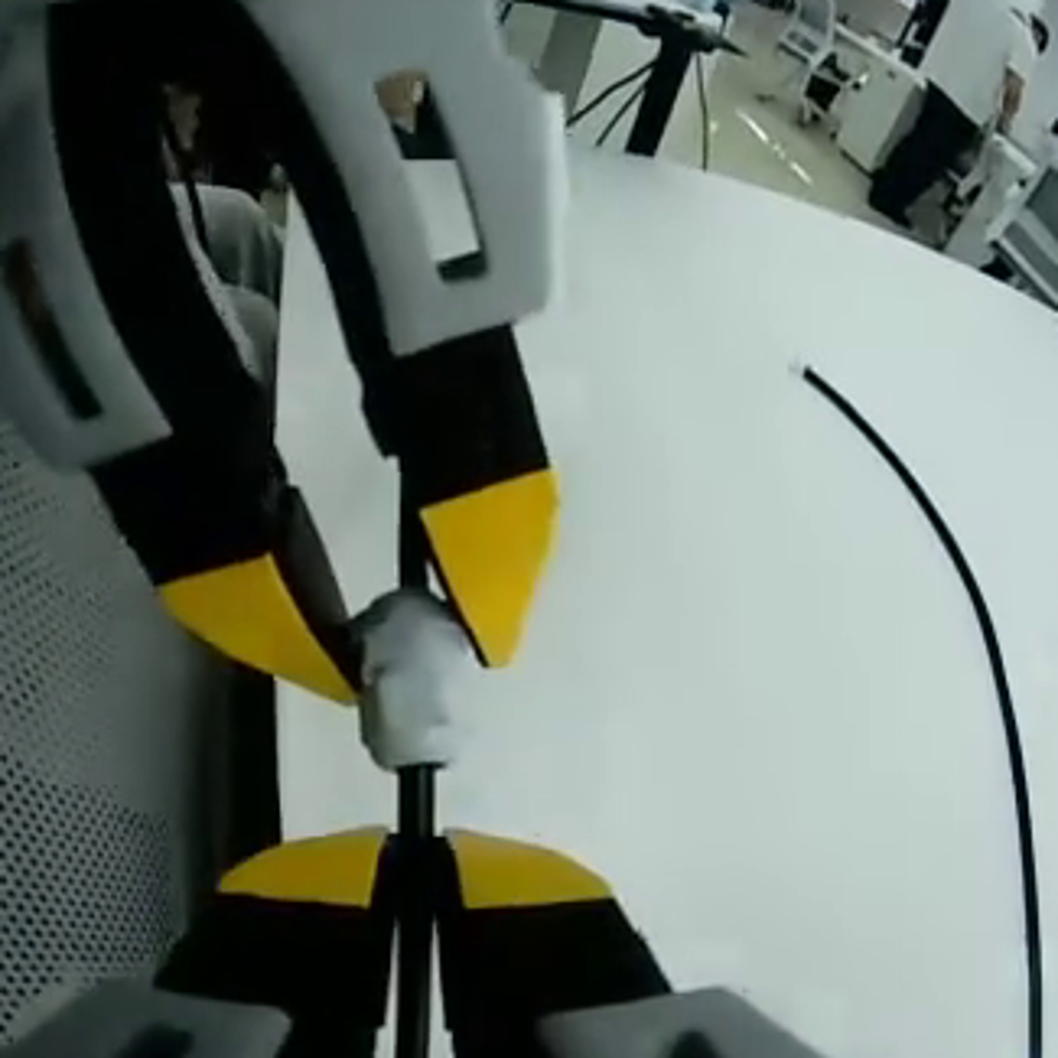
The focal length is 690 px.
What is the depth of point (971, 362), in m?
0.469
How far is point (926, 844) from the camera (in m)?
0.223
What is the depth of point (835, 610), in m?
0.283
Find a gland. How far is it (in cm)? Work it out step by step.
Position in the image: (415, 659)
Endpoints: (412, 593), (424, 762)
Span in pixels = √((424 - 412)² + (762 - 593)²) = 169 px
Actual span ≈ 2.9 cm
Distance = focal length × actual span / span in pixels = 690 × 2.9 / 169 = 11.8 cm
